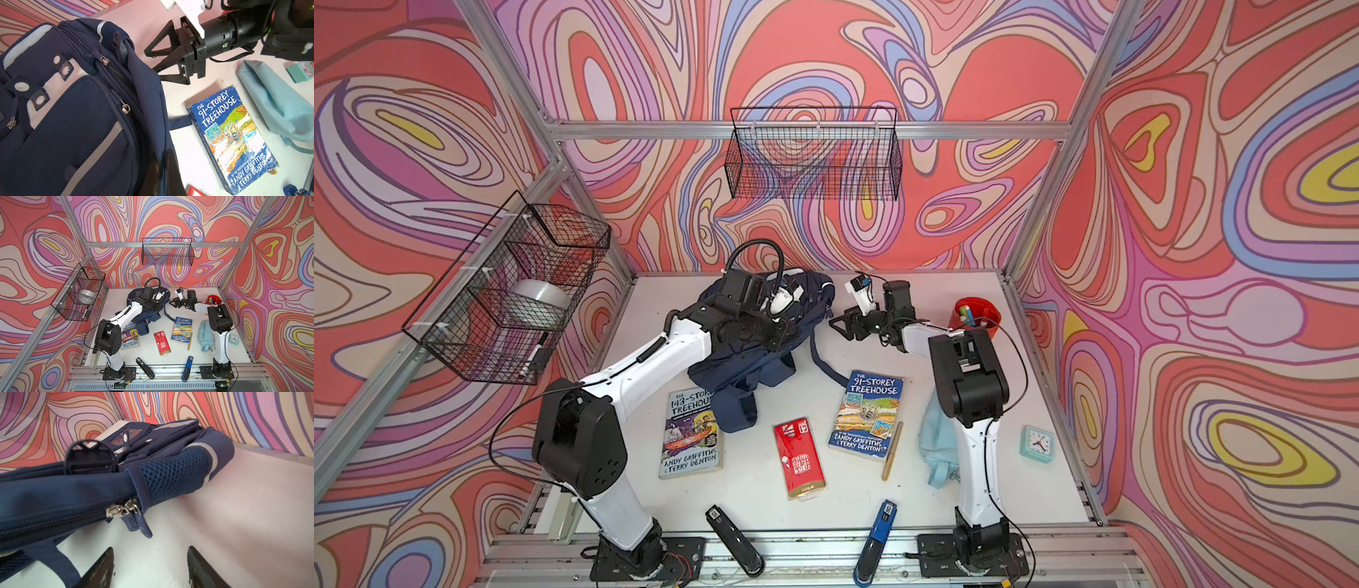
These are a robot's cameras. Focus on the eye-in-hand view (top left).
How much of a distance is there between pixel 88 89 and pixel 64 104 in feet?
0.14

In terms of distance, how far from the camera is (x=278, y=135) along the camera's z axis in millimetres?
310

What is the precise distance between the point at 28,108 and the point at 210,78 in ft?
1.33

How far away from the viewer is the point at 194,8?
0.14 m

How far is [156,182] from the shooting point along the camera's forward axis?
0.06 m

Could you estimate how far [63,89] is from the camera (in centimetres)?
17.6

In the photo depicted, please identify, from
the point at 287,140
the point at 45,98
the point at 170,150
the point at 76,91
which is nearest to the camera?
the point at 170,150

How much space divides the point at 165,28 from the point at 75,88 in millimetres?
183

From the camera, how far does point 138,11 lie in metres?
0.36

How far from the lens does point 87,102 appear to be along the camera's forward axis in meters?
0.14

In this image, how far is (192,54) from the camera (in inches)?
6.27

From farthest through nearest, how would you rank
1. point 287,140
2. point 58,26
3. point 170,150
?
point 287,140, point 58,26, point 170,150

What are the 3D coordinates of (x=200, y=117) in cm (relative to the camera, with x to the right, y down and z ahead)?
(10.1, 4.7, 26.3)

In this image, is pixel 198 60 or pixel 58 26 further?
pixel 58 26

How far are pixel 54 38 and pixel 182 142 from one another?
1.106 feet

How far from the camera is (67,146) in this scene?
0.461ft

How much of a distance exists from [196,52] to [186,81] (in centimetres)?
5.3

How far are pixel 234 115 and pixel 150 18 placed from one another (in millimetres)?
365

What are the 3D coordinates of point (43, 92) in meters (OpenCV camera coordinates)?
(-0.193, -0.006, 0.184)

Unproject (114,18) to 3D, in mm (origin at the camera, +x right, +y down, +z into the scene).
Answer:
(-133, -225, 339)

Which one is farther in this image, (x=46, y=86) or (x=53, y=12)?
(x=53, y=12)

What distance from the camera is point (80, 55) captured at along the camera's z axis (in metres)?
0.18
